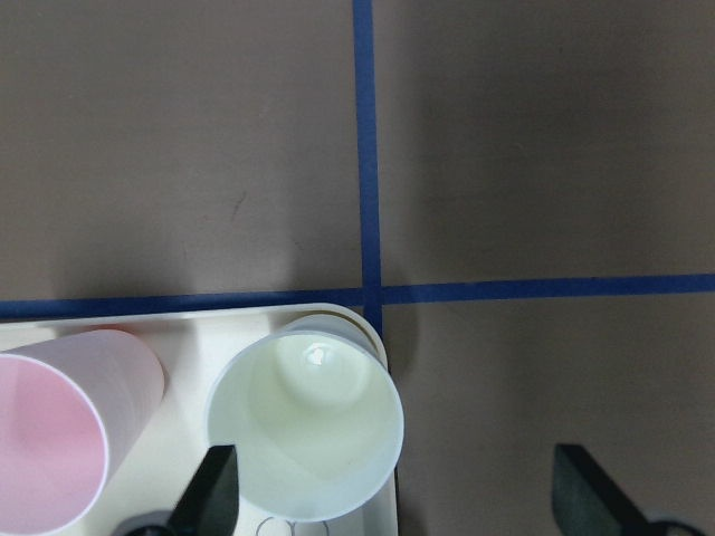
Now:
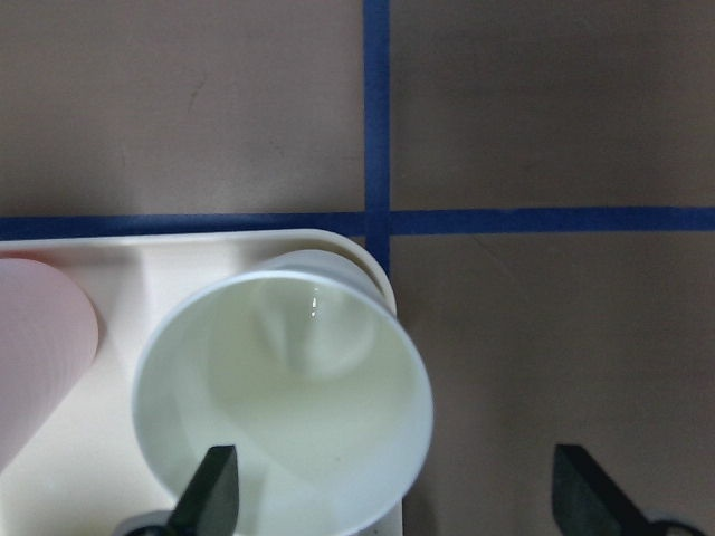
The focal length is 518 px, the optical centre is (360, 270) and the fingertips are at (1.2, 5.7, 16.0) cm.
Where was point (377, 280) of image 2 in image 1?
[371, 337]
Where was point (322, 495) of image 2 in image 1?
[332, 487]
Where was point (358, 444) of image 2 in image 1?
[354, 456]
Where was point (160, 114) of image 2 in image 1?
[211, 222]
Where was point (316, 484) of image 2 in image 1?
[327, 480]
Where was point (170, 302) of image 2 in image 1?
[218, 358]
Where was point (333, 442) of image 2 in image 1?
[337, 455]
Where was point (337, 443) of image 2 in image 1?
[340, 455]
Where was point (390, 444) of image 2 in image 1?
[375, 455]
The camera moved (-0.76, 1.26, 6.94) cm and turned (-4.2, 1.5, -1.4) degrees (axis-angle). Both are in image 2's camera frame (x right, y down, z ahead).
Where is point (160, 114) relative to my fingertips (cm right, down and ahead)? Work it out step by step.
Same point in image 1: (211, 222)
Lens distortion: small
Corrected for the turn = (211, 222) rotated by (4.2, -1.5, 1.4) degrees = (196, 179)
Disparity in y = 179 - 114 = 65 px
Pixels from centre = 179 - 270 = -91 px
Depth = (focal length × move down - pixels from centre × move ahead) / disparity = (518 × 1.26 - (-91) × 6.94) / 65 = (652.68 - (-631.54)) / 65 = 1284.22 / 65 = 19.8 cm
Right of the camera = (x - centre x) × depth / focal length = (160 - 360) × 19.8 / 518 = -7.6 cm
Down from the camera = (y - centre y) × depth / focal length = (114 - 270) × 19.8 / 518 = -6.0 cm
From the fingertips = (right, down, depth) - fingertips = (-7.6, -6.0, 19.8) - (1.2, 5.7, 16.0) = (-8.8, -11.7, 3.8) cm
Between the fingers? no
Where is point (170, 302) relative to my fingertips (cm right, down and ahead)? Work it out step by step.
Same point in image 1: (218, 358)
Lens distortion: small
Corrected for the turn = (218, 358) rotated by (4.2, -1.5, 1.4) degrees = (203, 316)
Disparity in x = 203 - 170 = 33 px
Pixels from centre = 203 - 360 = -157 px
Depth = (focal length × move right - pixels from centre × move ahead) / disparity = (518 × (-0.76) - (-157) × 6.94) / 33 = (-393.68 - (-1089.58)) / 33 = 695.9 / 33 = 21.1 cm
Right of the camera = (x - centre x) × depth / focal length = (170 - 360) × 21.1 / 518 = -7.7 cm
Down from the camera = (y - centre y) × depth / focal length = (302 - 270) × 21.1 / 518 = 1.3 cm
From the fingertips = (right, down, depth) - fingertips = (-7.7, 1.3, 21.1) - (1.2, 5.7, 16.0) = (-8.9, -4.4, 5.1) cm
Between the fingers? no
